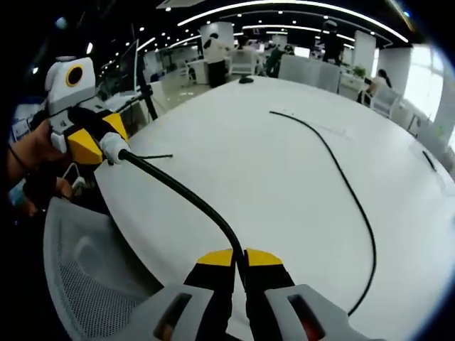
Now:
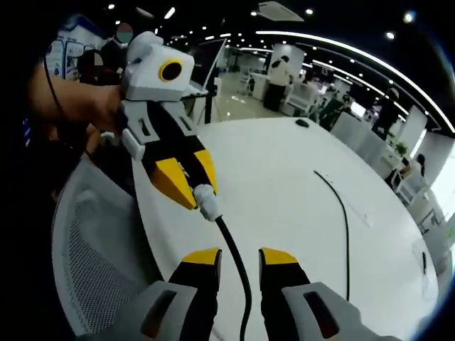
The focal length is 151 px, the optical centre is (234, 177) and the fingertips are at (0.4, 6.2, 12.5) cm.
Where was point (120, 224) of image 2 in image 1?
[104, 244]
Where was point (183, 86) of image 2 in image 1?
[91, 83]
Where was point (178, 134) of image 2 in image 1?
[90, 114]
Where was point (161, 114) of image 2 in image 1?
[77, 110]
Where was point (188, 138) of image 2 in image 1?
[98, 113]
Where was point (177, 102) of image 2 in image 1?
[92, 98]
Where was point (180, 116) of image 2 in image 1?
[94, 105]
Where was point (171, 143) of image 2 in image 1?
[84, 122]
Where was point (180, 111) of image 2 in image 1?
[94, 102]
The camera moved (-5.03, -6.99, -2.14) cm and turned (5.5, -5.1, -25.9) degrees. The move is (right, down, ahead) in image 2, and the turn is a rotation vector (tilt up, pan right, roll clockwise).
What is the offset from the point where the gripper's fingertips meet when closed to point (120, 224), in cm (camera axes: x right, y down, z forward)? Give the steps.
In image 1: (104, 244)
Lens distortion: too large to triangulate
Estimated depth: about 23.4 cm
Right of the camera: about -23.4 cm
Down from the camera: about 9.7 cm
Offset = (right, down, depth) - fingertips = (-23.4, 9.7, 23.4) - (0.4, 6.2, 12.5) = (-23.8, 3.5, 10.9) cm
Is that point where the fingertips would close? no
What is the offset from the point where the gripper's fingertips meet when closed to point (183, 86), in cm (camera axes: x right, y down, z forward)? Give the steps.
In image 1: (91, 83)
Lens distortion: too large to triangulate
Estimated depth: about 13.3 cm
Right of the camera: about -5.5 cm
Down from the camera: about -9.7 cm
Offset = (right, down, depth) - fingertips = (-5.5, -9.7, 13.3) - (0.4, 6.2, 12.5) = (-5.9, -15.9, 0.8) cm
Is that point where the fingertips would close? no
